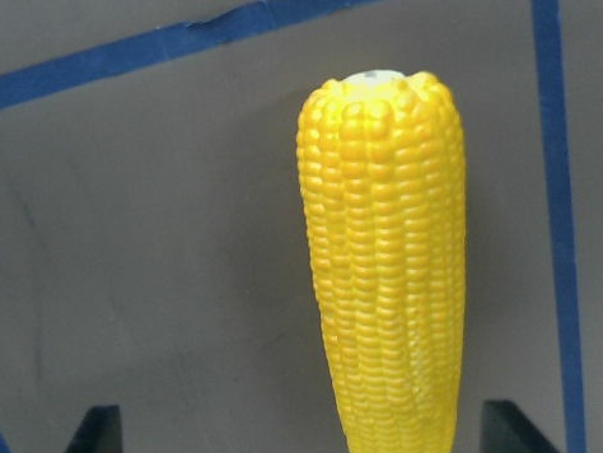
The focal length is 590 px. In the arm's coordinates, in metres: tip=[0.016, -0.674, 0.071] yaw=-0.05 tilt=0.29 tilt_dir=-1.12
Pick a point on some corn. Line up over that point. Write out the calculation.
Corn: pixel (381, 146)
Going straight down, the gripper lands at: (257, 295)
Error right in the image ≈ 0.029 m
Error up in the image ≈ 0.069 m
Image right, in the arm's axes = (cos(yaw), sin(yaw)) = (cos(-0.05), sin(-0.05)) = (0.999, -0.050)
Image up, in the arm's axes = (-sin(yaw), cos(yaw)) = (0.050, 0.999)
Move = error right × image right + error up × image up = 0.029 × (0.999, -0.050) + 0.069 × (0.050, 0.999) = (0.032, 0.067) m
New position = tip + move = (0.016, -0.674) + (0.032, 0.067) = (0.048, -0.607) m
Length of the move = √(0.032² + 0.067²) = 0.074 m
Lined up before the move (within 0.02 m)? 0.074 ≥ 0.02, so no
